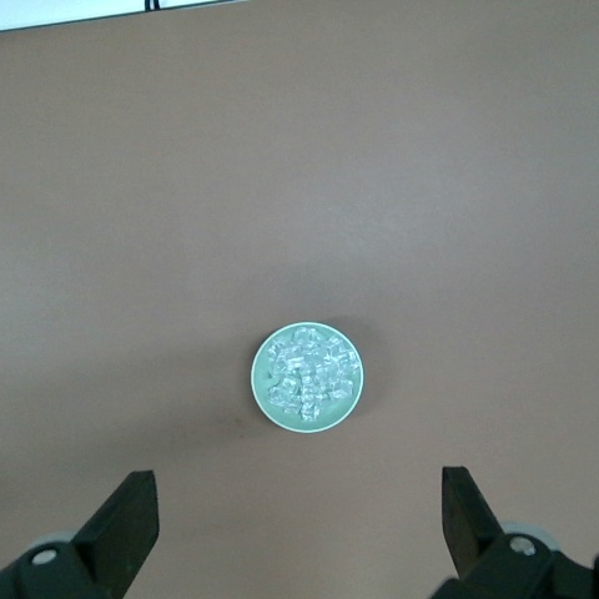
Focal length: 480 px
| left or right from the fingertips to the pale green bowl at (338, 411) | right |
| the pale green bowl at (338, 411) offset from the gripper tips along pointing direction | 415 millimeters |
